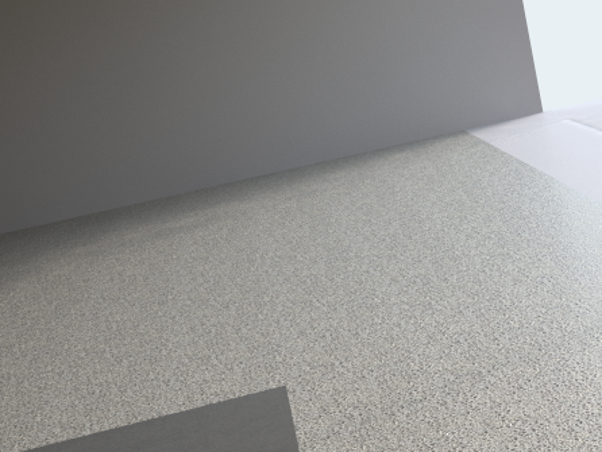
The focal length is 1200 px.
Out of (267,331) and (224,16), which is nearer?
(267,331)

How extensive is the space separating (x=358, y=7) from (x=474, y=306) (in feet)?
11.5

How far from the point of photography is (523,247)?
4181 millimetres

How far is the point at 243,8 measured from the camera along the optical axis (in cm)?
674

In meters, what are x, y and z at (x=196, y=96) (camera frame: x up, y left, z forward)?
(0.74, 0.59, 6.82)

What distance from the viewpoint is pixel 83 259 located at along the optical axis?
567cm

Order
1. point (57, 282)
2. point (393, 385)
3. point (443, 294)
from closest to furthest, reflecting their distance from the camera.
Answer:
point (393, 385)
point (443, 294)
point (57, 282)

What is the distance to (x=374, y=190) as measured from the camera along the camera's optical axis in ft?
18.9

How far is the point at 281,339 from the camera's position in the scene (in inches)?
149

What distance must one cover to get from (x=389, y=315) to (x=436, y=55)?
11.2 ft

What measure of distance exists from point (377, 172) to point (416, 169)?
0.25m

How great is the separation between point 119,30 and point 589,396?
4.52 metres

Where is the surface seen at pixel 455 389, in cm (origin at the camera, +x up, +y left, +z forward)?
(-41, -39, 303)

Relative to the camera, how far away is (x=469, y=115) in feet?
22.9

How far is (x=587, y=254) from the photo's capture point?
392 cm

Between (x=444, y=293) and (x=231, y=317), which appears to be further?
(x=231, y=317)

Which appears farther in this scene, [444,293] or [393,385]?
[444,293]

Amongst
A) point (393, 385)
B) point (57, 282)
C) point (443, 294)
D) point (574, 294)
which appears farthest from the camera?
point (57, 282)

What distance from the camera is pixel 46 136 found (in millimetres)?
6802

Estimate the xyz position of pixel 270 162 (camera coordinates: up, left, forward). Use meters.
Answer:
(0.37, 0.17, 6.93)

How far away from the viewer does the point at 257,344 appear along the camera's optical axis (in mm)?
3777

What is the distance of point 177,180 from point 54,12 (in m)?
1.15

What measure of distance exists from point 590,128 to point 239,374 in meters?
3.23
